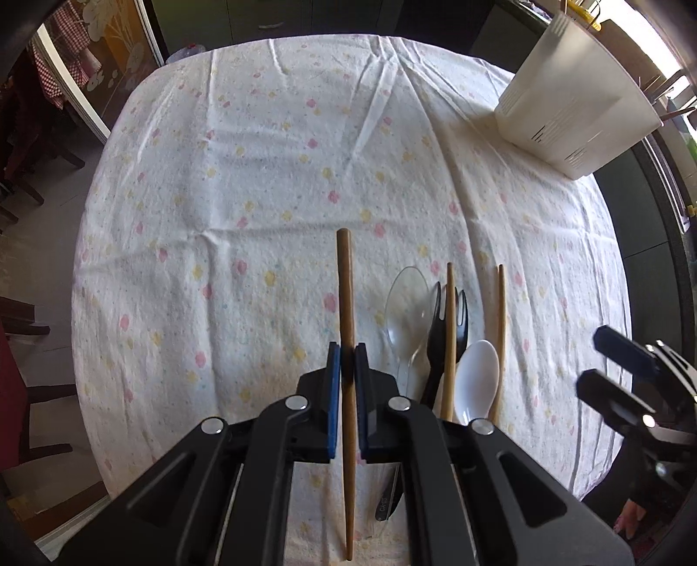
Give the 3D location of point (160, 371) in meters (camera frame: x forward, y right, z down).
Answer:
(0.132, -0.115, 0.053)

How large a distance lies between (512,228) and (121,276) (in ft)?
0.964

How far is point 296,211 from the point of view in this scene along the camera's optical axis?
0.528ft

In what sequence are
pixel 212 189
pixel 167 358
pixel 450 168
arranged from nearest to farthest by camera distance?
pixel 167 358, pixel 212 189, pixel 450 168

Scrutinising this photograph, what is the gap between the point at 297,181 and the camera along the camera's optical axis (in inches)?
6.51

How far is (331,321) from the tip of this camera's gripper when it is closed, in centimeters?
2.6

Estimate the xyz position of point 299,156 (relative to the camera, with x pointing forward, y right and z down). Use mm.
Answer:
(169, -32, -90)

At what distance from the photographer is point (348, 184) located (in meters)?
0.169

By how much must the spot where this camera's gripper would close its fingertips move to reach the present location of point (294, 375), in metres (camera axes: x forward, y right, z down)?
(0.012, -0.028, 0.015)

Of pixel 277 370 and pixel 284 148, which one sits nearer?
pixel 277 370

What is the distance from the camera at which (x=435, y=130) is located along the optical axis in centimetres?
19.0

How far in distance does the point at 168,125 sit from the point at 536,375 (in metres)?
0.368

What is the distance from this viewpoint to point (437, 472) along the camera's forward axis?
5.0cm

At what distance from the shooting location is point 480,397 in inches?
5.68

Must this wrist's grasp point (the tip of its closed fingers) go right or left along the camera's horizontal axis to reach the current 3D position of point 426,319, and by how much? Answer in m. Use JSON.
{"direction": "right", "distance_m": 0.049}

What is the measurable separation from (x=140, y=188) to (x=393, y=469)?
0.267m

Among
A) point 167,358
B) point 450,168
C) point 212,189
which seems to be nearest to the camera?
point 167,358

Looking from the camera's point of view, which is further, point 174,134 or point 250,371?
point 174,134

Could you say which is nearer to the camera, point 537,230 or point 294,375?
point 294,375

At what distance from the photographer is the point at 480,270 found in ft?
0.551

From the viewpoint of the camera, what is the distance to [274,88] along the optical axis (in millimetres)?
182

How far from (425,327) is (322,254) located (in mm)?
76

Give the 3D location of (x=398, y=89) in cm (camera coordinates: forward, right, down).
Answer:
(19.7, 4.9, -18.3)

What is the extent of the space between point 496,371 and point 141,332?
0.754ft

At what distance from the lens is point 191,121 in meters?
0.167

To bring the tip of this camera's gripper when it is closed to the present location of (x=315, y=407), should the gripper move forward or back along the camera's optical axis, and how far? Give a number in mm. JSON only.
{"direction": "back", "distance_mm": 51}
